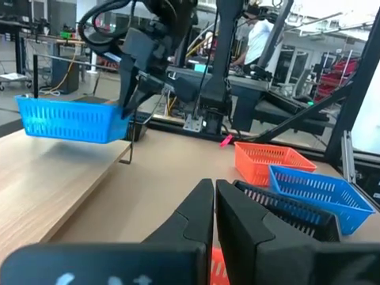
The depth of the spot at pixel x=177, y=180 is 43.9 cm.
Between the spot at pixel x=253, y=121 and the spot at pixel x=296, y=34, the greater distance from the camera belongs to the spot at pixel x=296, y=34.
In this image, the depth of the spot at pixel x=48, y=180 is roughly 31.6 cm.
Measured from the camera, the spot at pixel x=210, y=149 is 58.6 cm away.
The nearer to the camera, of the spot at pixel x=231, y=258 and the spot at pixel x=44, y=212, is the spot at pixel x=231, y=258.
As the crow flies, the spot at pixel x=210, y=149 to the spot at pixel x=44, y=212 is 38.3 cm.
